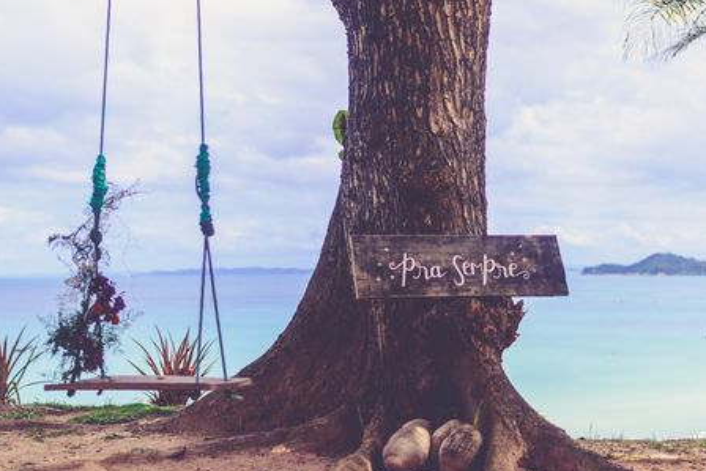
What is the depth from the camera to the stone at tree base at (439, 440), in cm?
481.6
